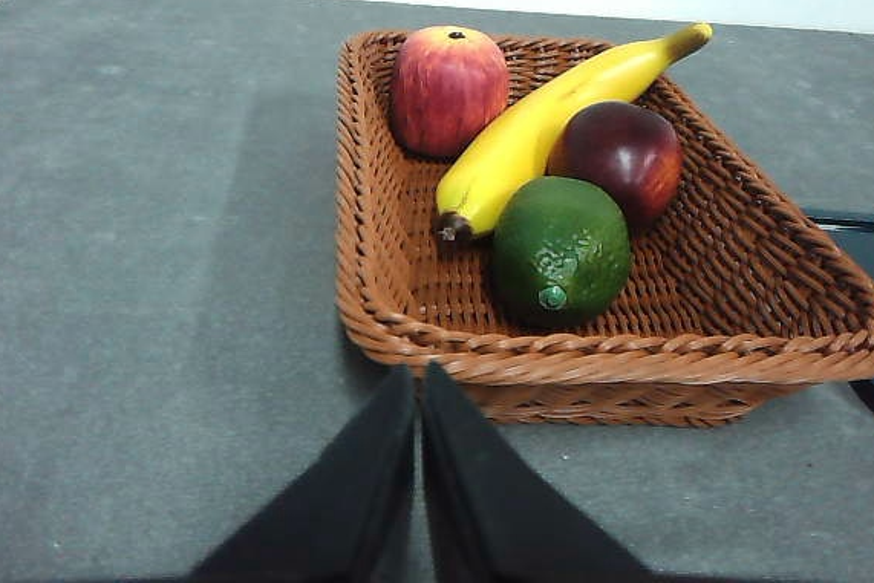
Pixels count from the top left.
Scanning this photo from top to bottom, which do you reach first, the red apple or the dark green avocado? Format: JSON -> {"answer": "the red apple"}
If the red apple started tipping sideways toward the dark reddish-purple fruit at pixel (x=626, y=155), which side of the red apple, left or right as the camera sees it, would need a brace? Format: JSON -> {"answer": "right"}
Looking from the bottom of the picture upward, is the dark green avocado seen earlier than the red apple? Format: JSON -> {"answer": "yes"}
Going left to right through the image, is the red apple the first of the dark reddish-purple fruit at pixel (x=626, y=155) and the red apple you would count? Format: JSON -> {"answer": "yes"}
